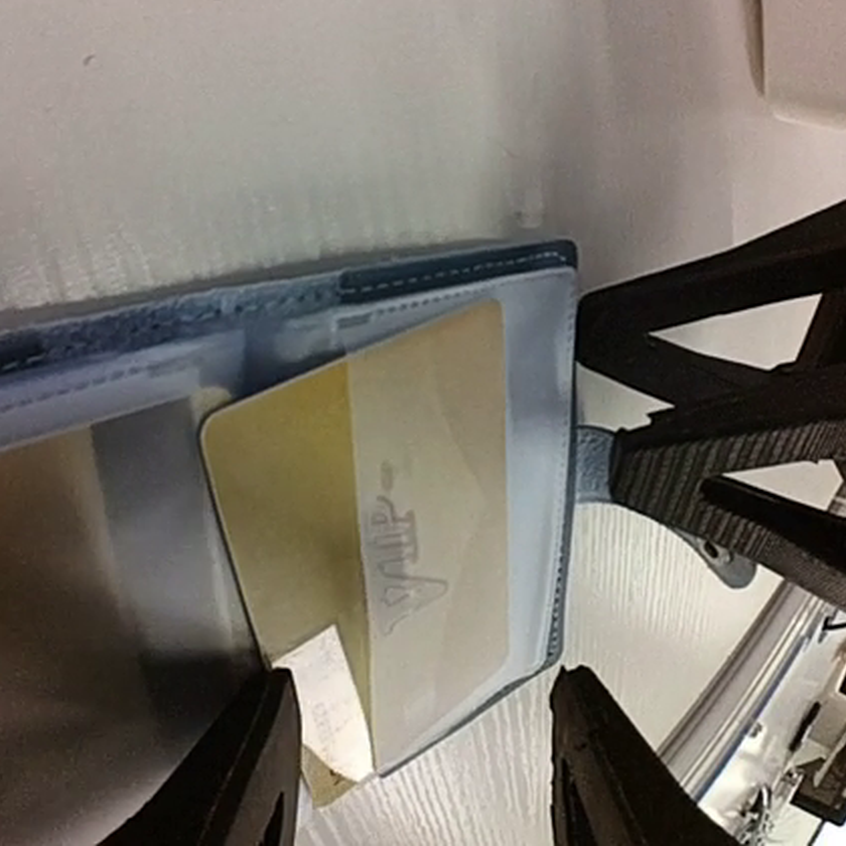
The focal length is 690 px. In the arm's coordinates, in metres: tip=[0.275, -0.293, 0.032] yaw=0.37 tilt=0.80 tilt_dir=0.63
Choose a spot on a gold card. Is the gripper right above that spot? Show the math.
Gold card: pixel (357, 474)
Where the gripper would land: (332, 645)
Offset right in the picture ≈ 0.006 m
Offset up in the picture ≈ 0.030 m
Picture right, in the arm's axes = (cos(yaw), sin(yaw)) = (cos(0.37), sin(0.37)) = (0.932, 0.362)
Picture up, in the arm's axes = (-sin(yaw), cos(yaw)) = (-0.362, 0.932)
Move = offset right * picture right + offset up * picture up = 0.006 * (0.932, 0.362) + 0.030 * (-0.362, 0.932) = (-0.005, 0.030) m
Target = tip + move = (0.275, -0.293) + (-0.005, 0.030) = (0.270, -0.263) m
Length of the move = sqrt((-0.005)^2 + 0.030^2) = 0.030 m
Lined up (within 0.02 m)? 0.030 >= 0.02, so no
